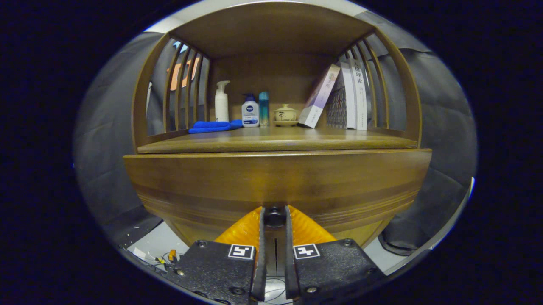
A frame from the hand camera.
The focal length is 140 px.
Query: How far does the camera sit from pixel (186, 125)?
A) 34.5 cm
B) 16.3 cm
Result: A)
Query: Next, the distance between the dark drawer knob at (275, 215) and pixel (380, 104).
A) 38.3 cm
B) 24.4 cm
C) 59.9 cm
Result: A)
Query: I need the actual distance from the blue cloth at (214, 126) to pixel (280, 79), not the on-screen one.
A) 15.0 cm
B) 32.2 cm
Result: B)
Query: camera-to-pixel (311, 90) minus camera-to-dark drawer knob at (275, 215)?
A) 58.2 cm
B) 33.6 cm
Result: B)
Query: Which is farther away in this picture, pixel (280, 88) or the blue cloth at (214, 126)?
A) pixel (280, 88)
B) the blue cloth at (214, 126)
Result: A)
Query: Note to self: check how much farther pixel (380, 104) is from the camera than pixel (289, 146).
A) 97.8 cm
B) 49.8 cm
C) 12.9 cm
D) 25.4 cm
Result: C)
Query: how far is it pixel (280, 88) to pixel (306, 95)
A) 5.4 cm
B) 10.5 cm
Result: B)
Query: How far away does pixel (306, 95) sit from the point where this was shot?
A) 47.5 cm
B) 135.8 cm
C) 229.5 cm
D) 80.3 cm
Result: A)
